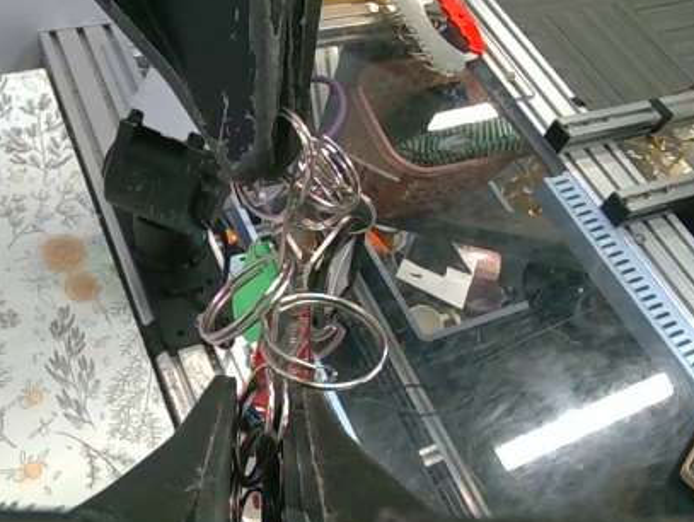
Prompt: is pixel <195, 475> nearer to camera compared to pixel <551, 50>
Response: Yes

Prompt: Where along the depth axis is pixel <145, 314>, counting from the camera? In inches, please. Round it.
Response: 22 inches

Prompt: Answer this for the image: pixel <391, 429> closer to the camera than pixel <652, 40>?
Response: Yes

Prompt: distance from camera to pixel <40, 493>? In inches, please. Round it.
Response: 18 inches

